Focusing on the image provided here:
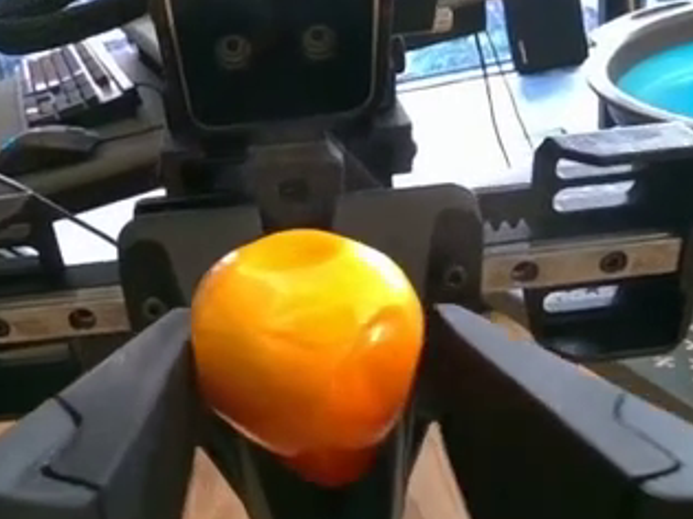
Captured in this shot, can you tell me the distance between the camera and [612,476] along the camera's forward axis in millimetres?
66

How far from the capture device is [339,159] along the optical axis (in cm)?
15.4

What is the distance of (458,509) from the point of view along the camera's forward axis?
1.305ft

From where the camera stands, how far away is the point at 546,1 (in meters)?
3.018

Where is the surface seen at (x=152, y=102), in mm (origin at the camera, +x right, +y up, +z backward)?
(-245, 199, -866)

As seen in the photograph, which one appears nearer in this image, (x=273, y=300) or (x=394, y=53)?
(x=273, y=300)

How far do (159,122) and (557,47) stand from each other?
105.51 inches

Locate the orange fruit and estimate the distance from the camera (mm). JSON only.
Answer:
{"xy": [306, 341], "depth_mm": 89}

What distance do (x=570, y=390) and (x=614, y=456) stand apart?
0.54 inches

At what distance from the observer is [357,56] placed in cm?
15.4

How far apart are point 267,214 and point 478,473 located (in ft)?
0.264

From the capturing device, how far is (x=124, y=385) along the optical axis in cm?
7.5

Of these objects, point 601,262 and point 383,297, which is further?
point 601,262

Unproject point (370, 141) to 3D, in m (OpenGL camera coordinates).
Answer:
(0.005, 0.027, -0.165)

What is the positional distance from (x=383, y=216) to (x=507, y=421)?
65 mm

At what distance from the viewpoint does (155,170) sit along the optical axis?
777 millimetres

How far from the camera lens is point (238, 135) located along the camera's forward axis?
0.161 meters

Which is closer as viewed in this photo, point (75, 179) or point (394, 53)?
point (394, 53)
